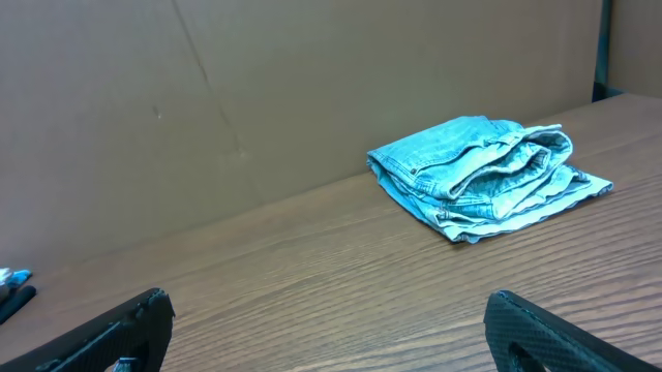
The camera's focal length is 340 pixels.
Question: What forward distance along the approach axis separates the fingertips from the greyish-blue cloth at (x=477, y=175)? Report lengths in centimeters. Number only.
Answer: 30.2

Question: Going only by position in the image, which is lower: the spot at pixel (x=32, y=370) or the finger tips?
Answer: the spot at pixel (x=32, y=370)

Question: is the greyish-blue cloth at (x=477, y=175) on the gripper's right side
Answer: yep

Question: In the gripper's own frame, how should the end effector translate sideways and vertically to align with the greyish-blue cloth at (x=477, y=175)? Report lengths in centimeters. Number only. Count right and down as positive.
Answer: (17.8, 8.6)

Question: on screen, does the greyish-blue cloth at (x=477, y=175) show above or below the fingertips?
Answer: above

